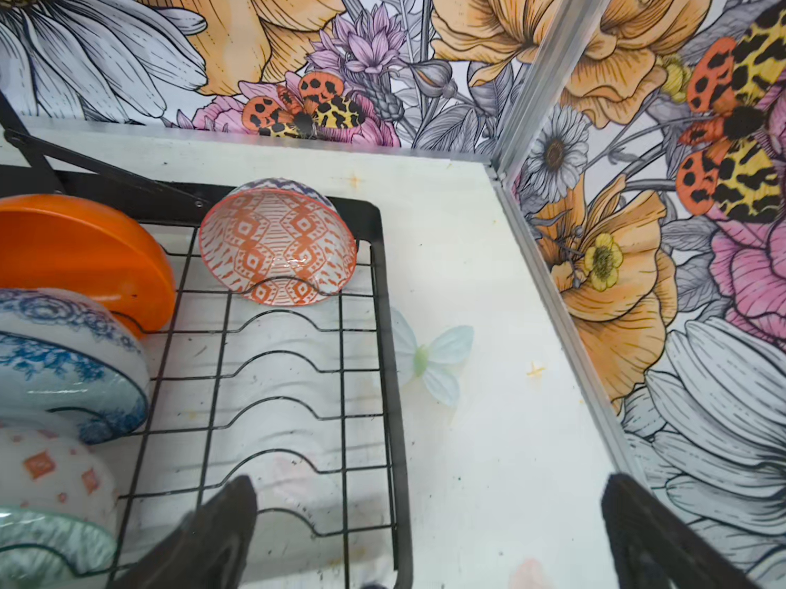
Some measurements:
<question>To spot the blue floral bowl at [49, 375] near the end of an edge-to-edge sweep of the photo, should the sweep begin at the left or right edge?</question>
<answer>right</answer>
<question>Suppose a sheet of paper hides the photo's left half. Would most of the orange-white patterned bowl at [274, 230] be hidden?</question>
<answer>yes</answer>
